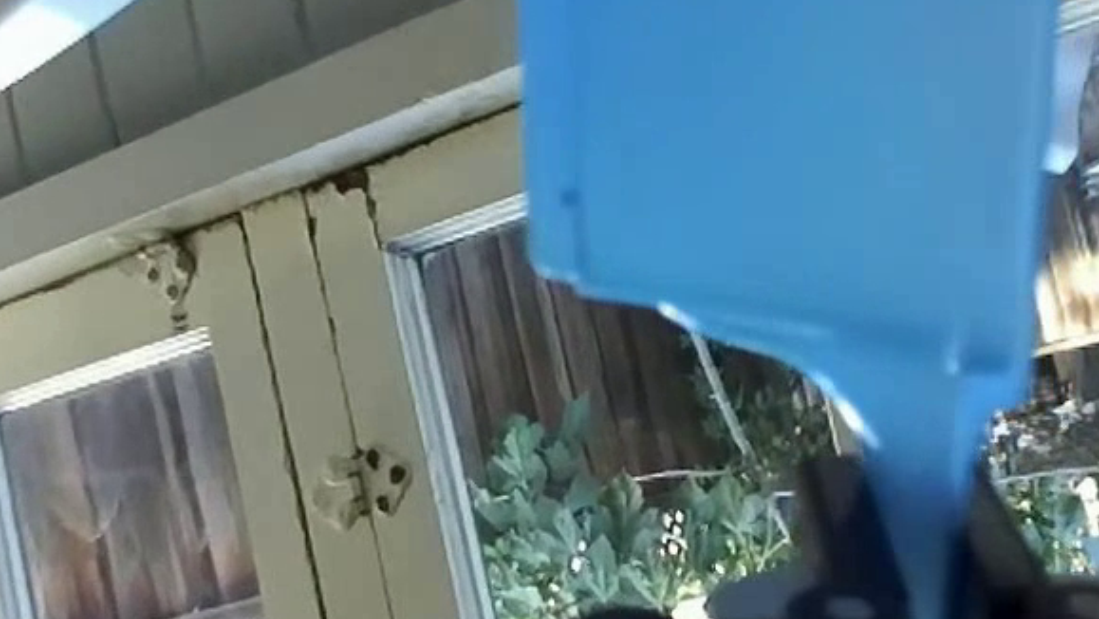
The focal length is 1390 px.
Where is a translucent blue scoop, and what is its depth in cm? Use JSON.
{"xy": [792, 25], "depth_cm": 14.3}
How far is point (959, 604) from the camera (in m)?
0.14
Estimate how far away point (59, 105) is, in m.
0.93
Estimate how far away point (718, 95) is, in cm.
14.5
